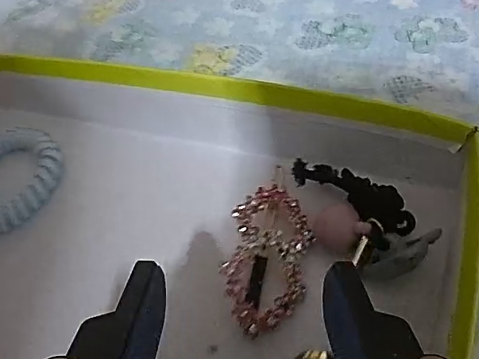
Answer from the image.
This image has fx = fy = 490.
<question>Is the pink rhinestone hair clip more than 0.4 inches wide, edge to edge?</question>
<answer>yep</answer>
<question>Let me know the depth of the tray. Round it.</question>
<answer>From where the picture was taken, the tray is about 7 inches away.</answer>
<question>distance camera the pink rhinestone hair clip
Round it.</question>
<answer>From where the picture was taken, the pink rhinestone hair clip is about 6 inches away.</answer>
